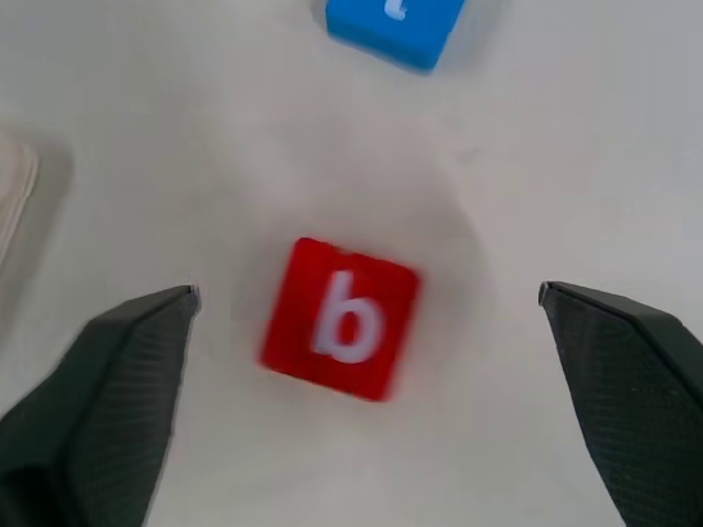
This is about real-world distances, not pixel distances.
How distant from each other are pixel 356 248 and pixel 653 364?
0.080 m

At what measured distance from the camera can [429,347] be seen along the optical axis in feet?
0.428

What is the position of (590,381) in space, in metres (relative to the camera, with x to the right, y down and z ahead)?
(0.041, 0.020, 0.086)

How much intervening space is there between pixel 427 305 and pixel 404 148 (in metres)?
0.044

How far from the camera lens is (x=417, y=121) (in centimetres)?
14.3

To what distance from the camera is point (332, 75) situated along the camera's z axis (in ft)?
0.475

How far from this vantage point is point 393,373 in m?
0.126

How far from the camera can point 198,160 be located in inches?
5.55

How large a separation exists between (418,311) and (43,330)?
0.100 metres

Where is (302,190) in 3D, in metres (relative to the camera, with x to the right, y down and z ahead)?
(-0.013, -0.020, 0.139)

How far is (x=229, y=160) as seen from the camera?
141 mm

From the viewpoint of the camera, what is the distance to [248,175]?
5.50 inches

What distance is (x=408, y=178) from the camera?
5.49 inches

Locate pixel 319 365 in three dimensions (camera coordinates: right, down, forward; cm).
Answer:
(-0.8, 2.5, 12.4)

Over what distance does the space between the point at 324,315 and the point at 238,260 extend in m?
0.028

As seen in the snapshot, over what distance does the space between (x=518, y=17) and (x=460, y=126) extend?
0.038 m

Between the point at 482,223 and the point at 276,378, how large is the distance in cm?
6.8

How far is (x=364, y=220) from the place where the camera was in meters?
0.137
